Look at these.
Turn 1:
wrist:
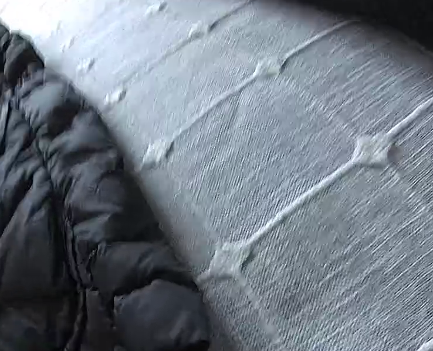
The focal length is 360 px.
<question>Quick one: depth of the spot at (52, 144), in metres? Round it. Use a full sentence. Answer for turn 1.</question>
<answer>From where the picture was taken, the spot at (52, 144) is about 0.20 meters away.</answer>
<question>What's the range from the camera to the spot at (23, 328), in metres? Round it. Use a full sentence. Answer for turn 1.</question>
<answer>Judging by eye, the spot at (23, 328) is 0.14 meters from the camera.</answer>
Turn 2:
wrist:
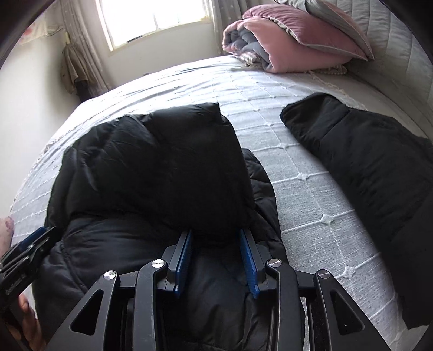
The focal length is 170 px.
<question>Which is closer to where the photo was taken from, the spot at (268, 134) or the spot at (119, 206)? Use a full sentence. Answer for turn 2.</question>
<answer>Between the spot at (268, 134) and the spot at (119, 206), the one closer to the camera is the spot at (119, 206).</answer>
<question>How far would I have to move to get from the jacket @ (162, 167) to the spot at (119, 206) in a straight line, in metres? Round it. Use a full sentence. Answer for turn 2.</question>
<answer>Measured point to point, the jacket @ (162, 167) and the spot at (119, 206) are 0.05 meters apart.</answer>
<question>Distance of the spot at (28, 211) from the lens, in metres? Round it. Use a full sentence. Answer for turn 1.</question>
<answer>The depth at the spot at (28, 211) is 0.17 meters.</answer>
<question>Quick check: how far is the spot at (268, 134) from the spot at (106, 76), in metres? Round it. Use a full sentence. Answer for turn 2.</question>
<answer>From the spot at (268, 134) to the spot at (106, 76) it is 2.70 meters.</answer>
